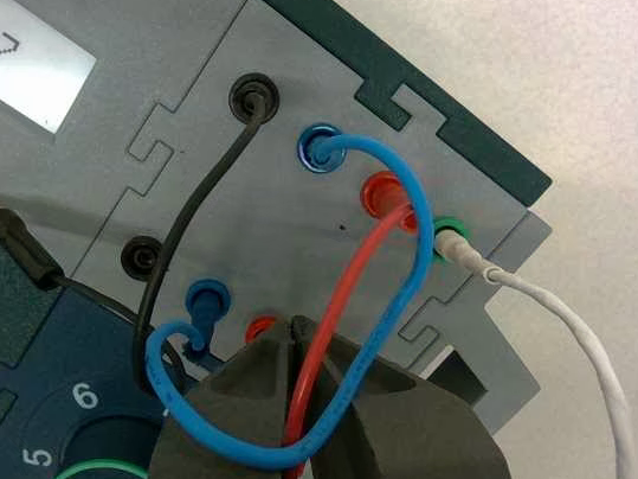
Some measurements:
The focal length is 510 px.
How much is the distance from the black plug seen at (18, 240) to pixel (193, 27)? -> around 7.3 centimetres
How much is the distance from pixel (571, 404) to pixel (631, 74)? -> around 17.2 centimetres
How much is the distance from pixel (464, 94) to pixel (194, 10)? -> around 14.0 centimetres
